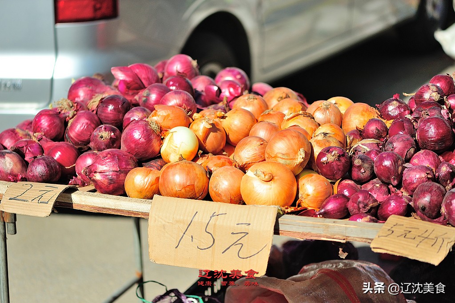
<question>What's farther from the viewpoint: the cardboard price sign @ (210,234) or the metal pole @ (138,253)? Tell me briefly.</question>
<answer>The farther one is the metal pole.</answer>
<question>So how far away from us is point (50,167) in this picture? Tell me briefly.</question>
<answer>Maybe 1.130 m.</answer>
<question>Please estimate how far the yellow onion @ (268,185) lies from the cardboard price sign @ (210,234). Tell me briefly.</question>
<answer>0.112 m</answer>
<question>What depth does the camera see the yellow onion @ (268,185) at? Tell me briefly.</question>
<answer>Roughly 1.012 m.</answer>
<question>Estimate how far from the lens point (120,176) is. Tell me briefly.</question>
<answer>It's 1.096 m away.</answer>
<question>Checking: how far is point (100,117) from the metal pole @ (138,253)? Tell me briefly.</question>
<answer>Estimated: 0.423 m.</answer>
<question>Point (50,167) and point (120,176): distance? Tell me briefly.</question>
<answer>0.124 m</answer>
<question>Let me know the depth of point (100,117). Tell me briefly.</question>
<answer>Looks like 1.213 m.</answer>
